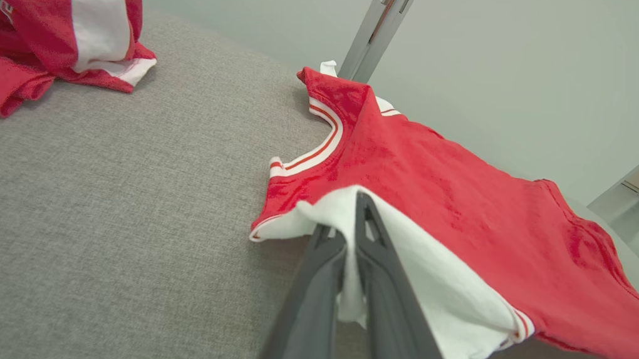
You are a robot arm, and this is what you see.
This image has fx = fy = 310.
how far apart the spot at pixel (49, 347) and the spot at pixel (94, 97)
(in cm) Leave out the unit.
16.8

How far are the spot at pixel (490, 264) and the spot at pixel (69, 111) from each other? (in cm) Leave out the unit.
34.0

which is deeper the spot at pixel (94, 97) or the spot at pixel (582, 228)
spot at pixel (582, 228)

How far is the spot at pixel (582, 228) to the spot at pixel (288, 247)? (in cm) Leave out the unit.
38.3

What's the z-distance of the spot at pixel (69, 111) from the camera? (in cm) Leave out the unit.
20.6

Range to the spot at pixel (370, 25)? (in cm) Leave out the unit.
67.7

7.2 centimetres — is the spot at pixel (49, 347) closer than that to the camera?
no

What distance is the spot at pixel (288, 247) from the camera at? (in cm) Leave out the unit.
19.9

